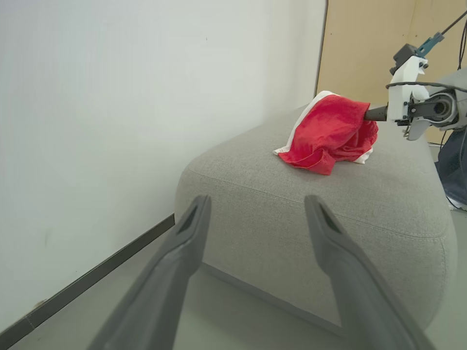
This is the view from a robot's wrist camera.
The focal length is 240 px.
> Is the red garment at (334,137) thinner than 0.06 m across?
Nope
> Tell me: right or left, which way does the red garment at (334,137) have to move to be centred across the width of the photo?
Left
